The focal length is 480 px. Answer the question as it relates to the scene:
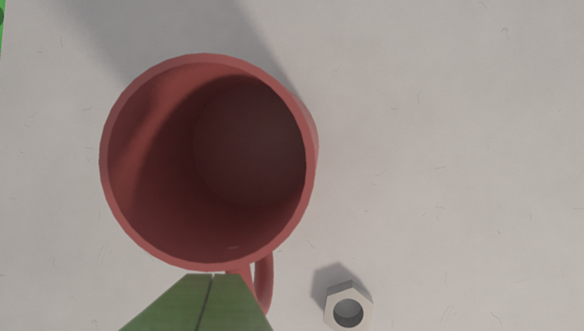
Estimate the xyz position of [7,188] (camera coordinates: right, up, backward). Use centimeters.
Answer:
(-16.8, -1.4, -28.1)

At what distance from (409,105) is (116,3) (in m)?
0.173

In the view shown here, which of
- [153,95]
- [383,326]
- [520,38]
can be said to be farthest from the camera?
[383,326]

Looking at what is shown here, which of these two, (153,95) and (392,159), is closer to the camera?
(153,95)

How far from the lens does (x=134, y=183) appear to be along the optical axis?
0.597 feet

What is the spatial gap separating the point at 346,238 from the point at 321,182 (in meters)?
0.035

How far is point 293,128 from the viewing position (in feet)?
0.861

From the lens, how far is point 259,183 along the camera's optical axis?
0.267 m

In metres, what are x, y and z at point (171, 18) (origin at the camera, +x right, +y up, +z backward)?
(-0.067, 0.082, -0.265)

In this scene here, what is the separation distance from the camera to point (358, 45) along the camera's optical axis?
260 millimetres

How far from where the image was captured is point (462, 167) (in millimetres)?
262

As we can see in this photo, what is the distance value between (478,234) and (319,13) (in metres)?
0.151

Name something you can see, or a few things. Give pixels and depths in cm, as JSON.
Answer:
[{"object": "nut", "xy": [348, 292], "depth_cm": 26.0}, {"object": "mug", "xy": [209, 165], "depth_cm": 26.8}]

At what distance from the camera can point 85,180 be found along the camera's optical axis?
0.911ft

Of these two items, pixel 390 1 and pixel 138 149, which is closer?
pixel 138 149

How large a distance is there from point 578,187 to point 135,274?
256mm

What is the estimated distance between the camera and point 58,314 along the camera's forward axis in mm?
287

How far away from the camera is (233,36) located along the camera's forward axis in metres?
0.264
